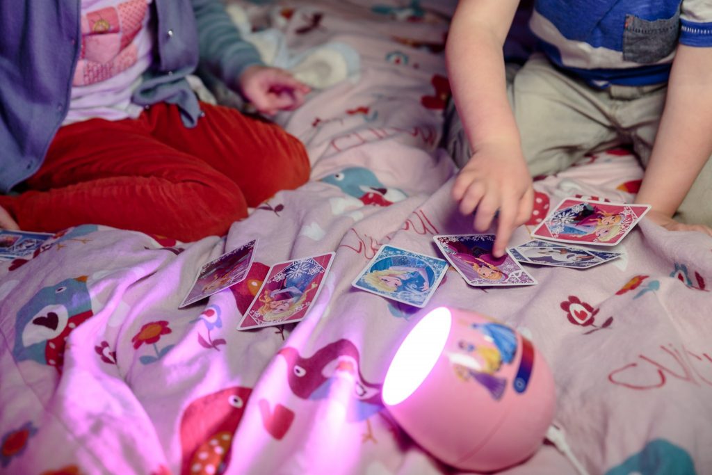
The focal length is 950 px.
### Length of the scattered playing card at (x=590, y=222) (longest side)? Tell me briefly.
Somewhere around 0.083 m.

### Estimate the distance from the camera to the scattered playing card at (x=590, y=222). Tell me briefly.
0.716 m, roughly.

